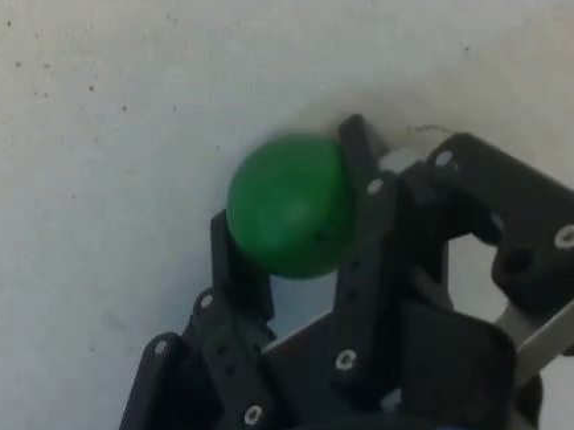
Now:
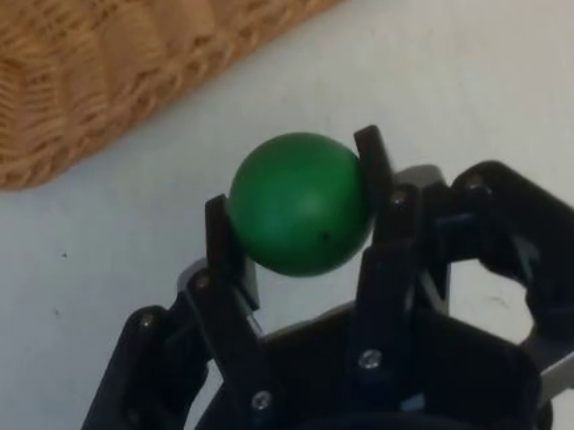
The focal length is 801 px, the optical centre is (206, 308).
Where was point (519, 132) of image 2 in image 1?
out of view
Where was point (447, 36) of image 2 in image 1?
out of view
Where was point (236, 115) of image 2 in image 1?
out of view
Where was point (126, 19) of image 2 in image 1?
out of view
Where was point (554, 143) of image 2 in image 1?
out of view
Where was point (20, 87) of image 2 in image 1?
out of view
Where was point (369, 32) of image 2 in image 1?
out of view
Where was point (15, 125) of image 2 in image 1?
out of view
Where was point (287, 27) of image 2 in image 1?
out of view
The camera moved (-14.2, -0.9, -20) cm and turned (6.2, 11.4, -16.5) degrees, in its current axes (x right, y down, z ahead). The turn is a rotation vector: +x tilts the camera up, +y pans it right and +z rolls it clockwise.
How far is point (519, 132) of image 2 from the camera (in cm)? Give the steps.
Match in image 1: out of view, so can't triangulate
Estimated depth ≈ 40.9 cm
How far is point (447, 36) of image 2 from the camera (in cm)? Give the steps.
Match in image 1: out of view, so can't triangulate
Estimated depth ≈ 38.1 cm
